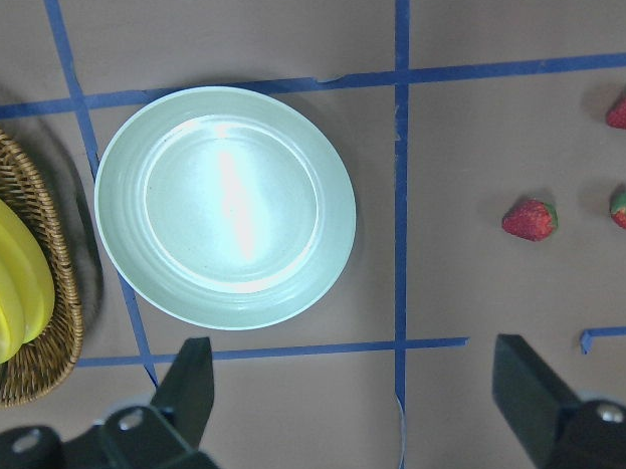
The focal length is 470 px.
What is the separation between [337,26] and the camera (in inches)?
12.70

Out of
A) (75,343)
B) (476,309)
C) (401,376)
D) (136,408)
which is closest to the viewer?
(136,408)

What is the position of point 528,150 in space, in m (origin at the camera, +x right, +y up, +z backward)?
(0.164, 0.064, -0.356)

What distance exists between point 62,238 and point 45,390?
148 mm

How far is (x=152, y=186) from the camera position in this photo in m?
0.36

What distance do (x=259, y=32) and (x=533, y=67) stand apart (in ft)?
0.64

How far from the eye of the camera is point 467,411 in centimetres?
46.3

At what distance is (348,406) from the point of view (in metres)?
0.46

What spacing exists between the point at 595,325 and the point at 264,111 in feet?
1.14

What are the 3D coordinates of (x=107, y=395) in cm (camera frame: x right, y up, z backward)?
(-20.1, -15.7, -46.1)

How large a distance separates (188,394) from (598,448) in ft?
0.29

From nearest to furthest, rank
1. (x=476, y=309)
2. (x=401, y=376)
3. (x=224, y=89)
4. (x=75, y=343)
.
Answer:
1. (x=224, y=89)
2. (x=75, y=343)
3. (x=476, y=309)
4. (x=401, y=376)

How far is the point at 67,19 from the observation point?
1.059ft

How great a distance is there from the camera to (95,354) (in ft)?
1.44

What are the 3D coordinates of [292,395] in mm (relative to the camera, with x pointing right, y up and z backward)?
(-19, -156, -457)

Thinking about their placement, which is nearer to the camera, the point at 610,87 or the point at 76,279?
the point at 610,87

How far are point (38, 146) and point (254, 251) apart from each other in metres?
0.18

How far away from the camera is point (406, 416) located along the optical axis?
46.6 centimetres

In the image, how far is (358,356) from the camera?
17.19 inches

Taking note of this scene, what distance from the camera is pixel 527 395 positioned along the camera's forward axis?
0.394 ft

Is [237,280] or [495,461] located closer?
[237,280]

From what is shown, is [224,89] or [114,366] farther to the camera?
[114,366]

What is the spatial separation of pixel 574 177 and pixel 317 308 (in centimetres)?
23.5
